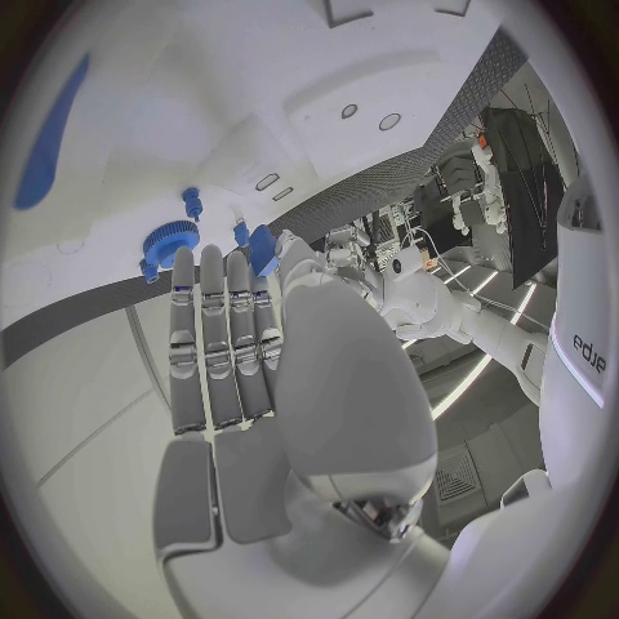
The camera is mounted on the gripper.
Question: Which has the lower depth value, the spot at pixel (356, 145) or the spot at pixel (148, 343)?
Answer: spot at pixel (356, 145)

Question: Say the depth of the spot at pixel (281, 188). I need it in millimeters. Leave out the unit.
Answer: 170

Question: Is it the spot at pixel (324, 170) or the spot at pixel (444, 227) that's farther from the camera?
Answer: spot at pixel (444, 227)

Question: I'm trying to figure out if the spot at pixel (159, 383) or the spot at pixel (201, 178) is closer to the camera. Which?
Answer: spot at pixel (201, 178)

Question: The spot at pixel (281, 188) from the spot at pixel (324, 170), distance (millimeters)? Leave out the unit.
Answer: 51

